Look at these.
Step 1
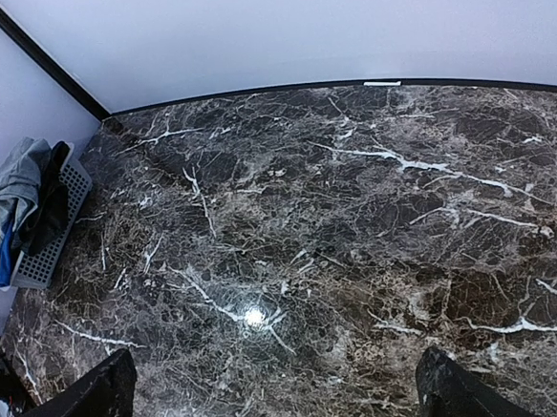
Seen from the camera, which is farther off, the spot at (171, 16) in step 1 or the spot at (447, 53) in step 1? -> spot at (171, 16) in step 1
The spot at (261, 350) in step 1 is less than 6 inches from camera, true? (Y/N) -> N
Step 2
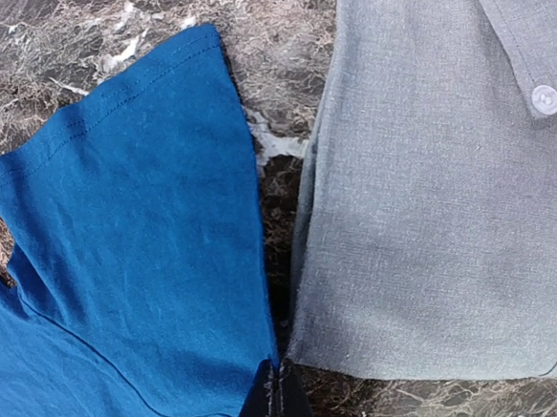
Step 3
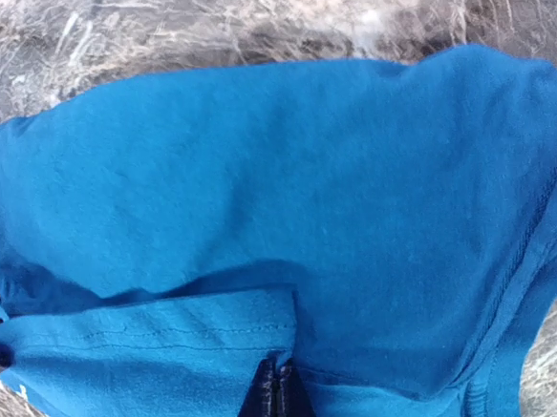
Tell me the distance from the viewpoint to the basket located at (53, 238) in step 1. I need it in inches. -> 20.5
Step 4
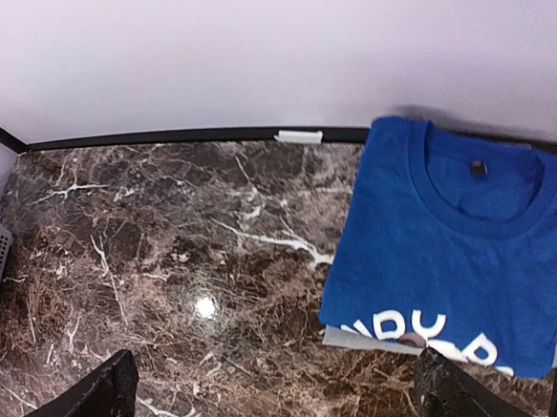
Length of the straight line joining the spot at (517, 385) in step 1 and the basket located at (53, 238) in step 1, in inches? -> 28.5
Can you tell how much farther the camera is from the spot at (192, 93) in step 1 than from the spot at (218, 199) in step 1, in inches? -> 7.9
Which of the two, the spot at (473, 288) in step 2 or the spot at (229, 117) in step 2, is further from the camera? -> spot at (229, 117) in step 2
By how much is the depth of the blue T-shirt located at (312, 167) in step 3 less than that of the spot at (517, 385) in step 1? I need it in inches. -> 5.1
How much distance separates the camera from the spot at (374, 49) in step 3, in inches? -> 3.7
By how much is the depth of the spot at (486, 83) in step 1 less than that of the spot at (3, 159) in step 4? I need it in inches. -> 11.7
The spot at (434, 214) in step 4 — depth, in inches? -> 10.7
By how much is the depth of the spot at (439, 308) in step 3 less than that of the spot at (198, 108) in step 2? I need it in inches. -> 2.2
